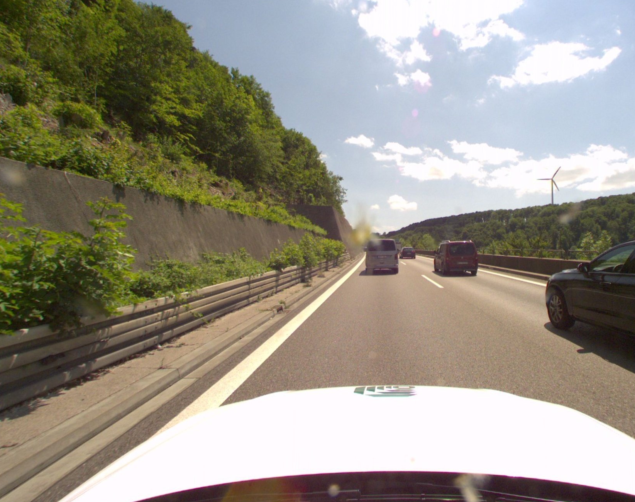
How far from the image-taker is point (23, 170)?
653 cm

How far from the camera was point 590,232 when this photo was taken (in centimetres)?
1948

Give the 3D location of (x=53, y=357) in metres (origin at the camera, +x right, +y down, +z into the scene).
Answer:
(-2.44, 0.99, 4.06)

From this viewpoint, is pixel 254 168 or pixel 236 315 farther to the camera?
pixel 254 168

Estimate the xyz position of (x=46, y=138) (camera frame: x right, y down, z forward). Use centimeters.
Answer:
(-518, -218, 830)

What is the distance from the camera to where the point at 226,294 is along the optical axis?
806cm

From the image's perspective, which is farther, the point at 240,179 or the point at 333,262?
the point at 240,179

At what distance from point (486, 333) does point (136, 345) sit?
532cm

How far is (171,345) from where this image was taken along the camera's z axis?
589 centimetres

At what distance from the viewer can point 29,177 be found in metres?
6.61

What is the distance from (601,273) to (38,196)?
8710 millimetres

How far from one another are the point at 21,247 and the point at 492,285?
522 inches

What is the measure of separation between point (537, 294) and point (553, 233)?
760 inches

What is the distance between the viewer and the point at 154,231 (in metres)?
9.34

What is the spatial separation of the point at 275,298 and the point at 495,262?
58.7 ft

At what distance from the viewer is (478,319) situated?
24.0 feet

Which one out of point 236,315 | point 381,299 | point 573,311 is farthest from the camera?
point 381,299

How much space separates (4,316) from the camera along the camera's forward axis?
3679 mm

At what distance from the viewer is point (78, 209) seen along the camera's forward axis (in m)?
7.39

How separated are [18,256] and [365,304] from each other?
23.7 feet

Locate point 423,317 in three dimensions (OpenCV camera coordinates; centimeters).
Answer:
(231, 142, 776)

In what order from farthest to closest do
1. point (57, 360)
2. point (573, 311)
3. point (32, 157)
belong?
point (32, 157) → point (573, 311) → point (57, 360)

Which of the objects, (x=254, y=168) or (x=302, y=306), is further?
(x=254, y=168)
